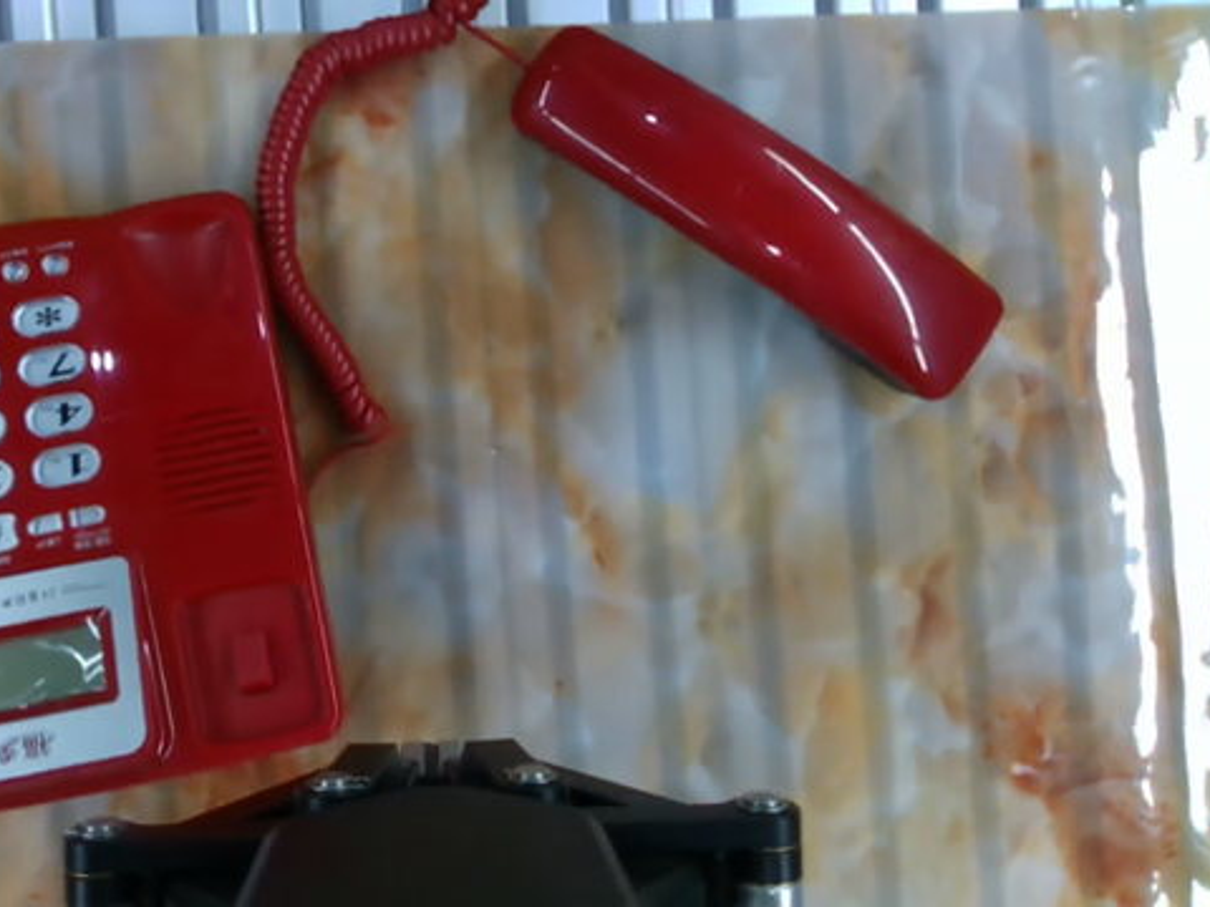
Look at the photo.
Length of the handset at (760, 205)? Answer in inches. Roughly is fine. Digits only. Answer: 8
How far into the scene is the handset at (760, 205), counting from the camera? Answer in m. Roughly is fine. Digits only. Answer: 0.40
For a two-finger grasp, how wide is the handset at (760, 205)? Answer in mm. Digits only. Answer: 46
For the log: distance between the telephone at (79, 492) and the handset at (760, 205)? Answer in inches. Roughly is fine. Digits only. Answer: 10
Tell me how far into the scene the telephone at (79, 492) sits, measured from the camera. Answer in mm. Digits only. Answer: 402
